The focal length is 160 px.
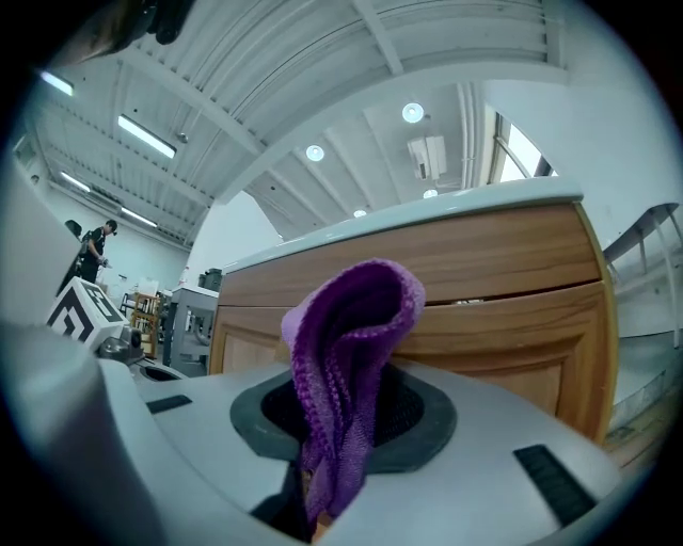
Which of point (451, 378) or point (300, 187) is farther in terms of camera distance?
point (300, 187)

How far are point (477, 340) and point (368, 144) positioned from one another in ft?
16.54

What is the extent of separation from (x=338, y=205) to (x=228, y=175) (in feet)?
14.21

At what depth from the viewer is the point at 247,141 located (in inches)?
59.82

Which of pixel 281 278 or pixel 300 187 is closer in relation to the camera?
pixel 281 278

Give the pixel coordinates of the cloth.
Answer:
[347, 363]

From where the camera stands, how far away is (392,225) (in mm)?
143

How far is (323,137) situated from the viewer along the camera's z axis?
328.6 centimetres

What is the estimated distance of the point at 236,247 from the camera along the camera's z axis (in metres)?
3.22

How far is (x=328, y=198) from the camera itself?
18.342 ft

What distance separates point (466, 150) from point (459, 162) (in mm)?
611

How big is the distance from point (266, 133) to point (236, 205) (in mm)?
2065

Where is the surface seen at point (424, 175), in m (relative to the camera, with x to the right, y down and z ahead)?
(2.496, -3.179, 4.264)

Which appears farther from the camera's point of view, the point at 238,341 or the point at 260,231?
the point at 260,231

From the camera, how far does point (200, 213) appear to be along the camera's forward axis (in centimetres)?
289.3

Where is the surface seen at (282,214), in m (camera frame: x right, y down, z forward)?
(-2.450, -2.448, 5.907)

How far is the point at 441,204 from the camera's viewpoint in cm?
12.2

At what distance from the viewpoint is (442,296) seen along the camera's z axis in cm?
10.7
